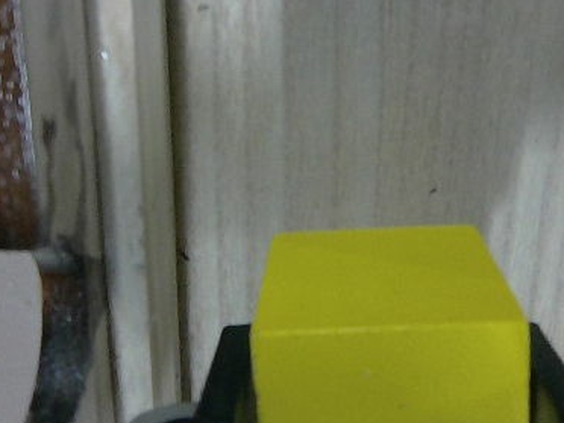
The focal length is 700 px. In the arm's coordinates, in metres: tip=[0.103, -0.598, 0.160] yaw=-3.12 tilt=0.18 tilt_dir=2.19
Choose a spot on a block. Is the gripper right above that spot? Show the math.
Block: at (390, 350)
Spot straight below the gripper: (380, 361)
Offset right in the picture ≈ -0.004 m
Offset up in the picture ≈ 0.023 m
Picture right, in the arm's axes = (cos(yaw), sin(yaw)) = (cos(-3.12), sin(-3.12)) = (-1.000, -0.022)
Picture up, in the arm's axes = (-sin(yaw), cos(yaw)) = (0.022, -1.000)
Move = offset right · picture right + offset up · picture up = -0.004 · (-1.000, -0.022) + 0.023 · (0.022, -1.000) = (0.005, -0.023) m
Target = tip + move = (0.103, -0.598) + (0.005, -0.023) = (0.108, -0.621) m
Distance to move = √(0.005² + (-0.023)²) = 0.024 m
Lined up (within 0.02 m)? 0.024 ≥ 0.02, so no
